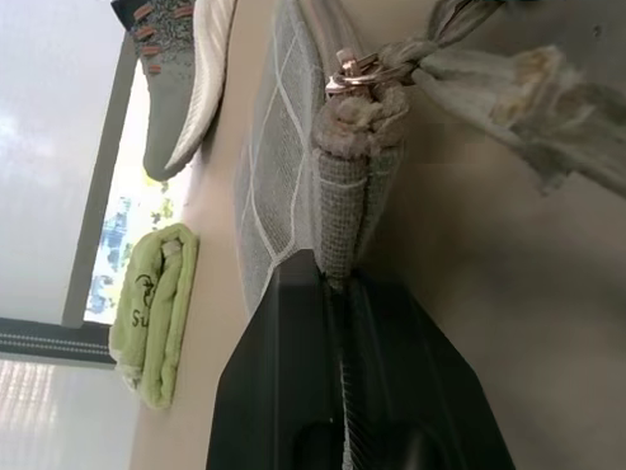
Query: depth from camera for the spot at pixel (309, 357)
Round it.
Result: The depth is 7 cm.
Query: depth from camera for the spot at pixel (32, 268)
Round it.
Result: The depth is 73 cm.
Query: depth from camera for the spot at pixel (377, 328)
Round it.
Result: The depth is 7 cm.
